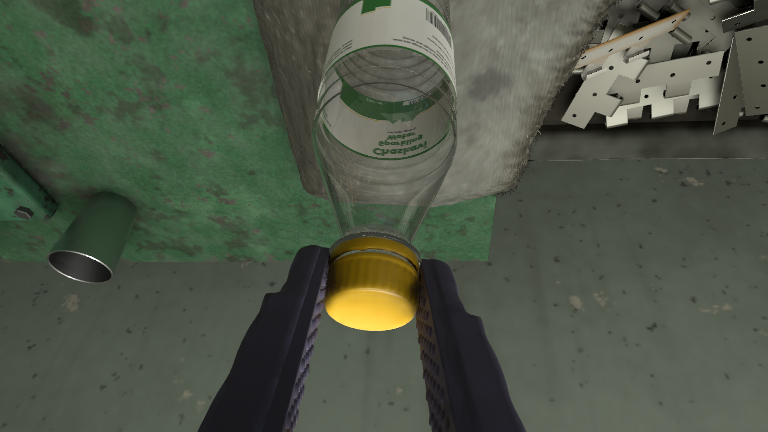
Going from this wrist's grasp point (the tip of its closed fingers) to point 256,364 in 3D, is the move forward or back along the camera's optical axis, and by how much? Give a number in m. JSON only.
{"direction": "back", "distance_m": 0.070}

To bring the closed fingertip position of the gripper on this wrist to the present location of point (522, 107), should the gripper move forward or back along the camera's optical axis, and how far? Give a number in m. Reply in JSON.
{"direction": "forward", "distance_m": 0.189}

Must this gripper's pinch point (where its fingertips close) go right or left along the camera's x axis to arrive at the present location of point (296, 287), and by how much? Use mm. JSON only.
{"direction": "left", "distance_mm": 21}

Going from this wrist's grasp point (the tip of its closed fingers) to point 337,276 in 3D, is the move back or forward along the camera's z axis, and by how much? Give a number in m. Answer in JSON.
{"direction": "back", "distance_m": 0.020}

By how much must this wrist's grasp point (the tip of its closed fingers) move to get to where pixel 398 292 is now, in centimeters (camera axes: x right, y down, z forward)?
(0.9, 0.3, -2.4)

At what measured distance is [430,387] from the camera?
11.5 cm

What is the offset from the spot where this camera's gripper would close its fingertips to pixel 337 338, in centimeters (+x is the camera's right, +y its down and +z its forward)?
(-7.8, 19.5, 65.0)

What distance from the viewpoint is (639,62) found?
403 millimetres

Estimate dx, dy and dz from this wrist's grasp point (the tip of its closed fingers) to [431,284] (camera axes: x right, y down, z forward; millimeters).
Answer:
(19, 1, -21)

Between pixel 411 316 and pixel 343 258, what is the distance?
2.9 centimetres

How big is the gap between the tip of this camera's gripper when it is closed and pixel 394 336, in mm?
670

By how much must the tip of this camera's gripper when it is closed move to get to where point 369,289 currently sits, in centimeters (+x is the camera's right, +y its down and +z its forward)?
(0.0, 0.1, -2.6)

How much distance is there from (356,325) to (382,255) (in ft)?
0.097

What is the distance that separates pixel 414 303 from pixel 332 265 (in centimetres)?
2.9

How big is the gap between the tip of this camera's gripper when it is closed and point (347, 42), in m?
0.104

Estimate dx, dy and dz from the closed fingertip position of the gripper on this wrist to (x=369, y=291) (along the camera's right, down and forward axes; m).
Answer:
(0.000, 0.002, -0.026)

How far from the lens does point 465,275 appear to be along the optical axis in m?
0.873

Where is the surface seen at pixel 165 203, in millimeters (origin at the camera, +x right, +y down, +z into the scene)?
(-290, -17, 617)

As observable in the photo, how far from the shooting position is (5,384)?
2.696ft

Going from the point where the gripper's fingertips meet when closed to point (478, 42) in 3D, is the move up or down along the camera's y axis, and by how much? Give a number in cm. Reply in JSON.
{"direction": "up", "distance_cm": 13.9}
